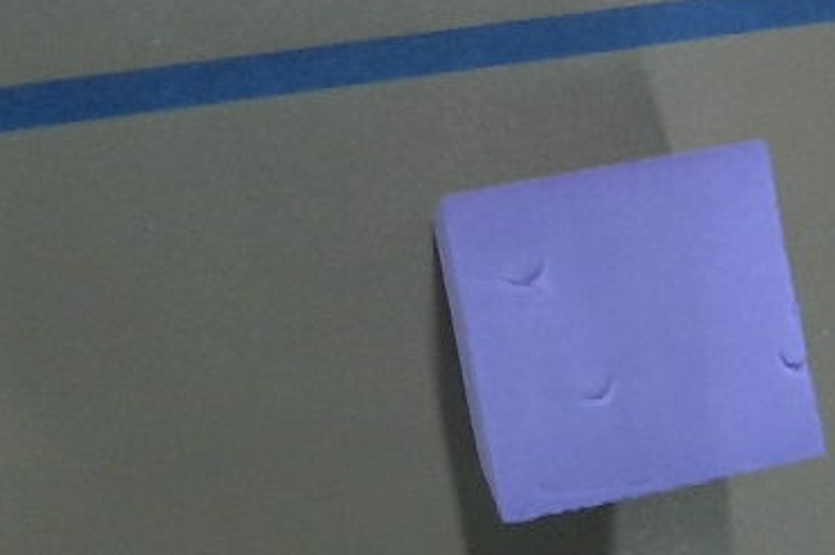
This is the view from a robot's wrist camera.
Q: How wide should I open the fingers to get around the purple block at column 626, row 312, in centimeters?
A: 6 centimeters
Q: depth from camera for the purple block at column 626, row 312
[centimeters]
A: 19 centimeters
